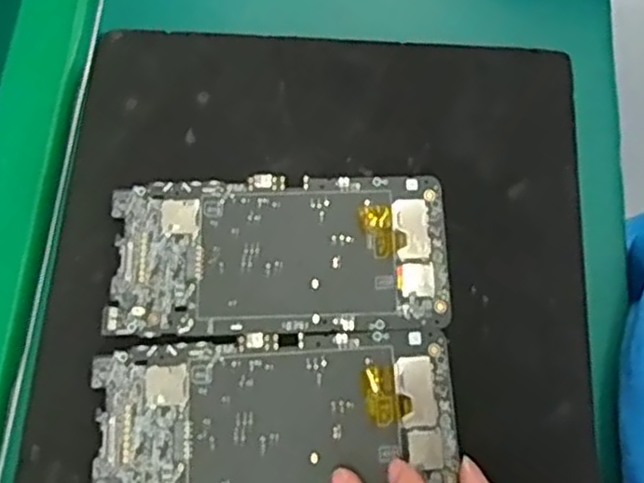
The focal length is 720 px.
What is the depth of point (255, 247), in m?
0.332
